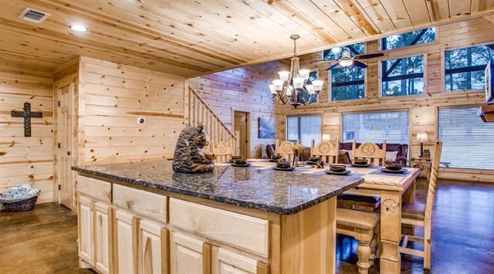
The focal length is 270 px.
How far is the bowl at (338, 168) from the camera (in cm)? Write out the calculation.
Endpoints: (329, 168), (346, 168)
Physical size ~ 15.5 cm
Size in the image = 346 - 329 = 17 px
Distance from the camera = focal length * physical size / size in the image = 270 * 15.5 / 17 = 246.2 cm
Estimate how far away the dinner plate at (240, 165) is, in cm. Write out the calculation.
Endpoints: (231, 165), (250, 165)
Physical size ~ 21.0 cm
Size in the image = 250 - 231 = 19 px
Distance from the camera = focal length * physical size / size in the image = 270 * 21.0 / 19 = 298.4 cm
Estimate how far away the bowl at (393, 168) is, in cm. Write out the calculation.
Endpoints: (385, 167), (401, 167)
Physical size ~ 17.5 cm
Size in the image = 401 - 385 = 16 px
Distance from the camera = focal length * physical size / size in the image = 270 * 17.5 / 16 = 295.3 cm
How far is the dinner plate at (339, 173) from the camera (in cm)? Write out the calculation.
Endpoints: (324, 172), (351, 172)
Physical size ~ 24.1 cm
Size in the image = 351 - 324 = 27 px
Distance from the camera = focal length * physical size / size in the image = 270 * 24.1 / 27 = 241.0 cm
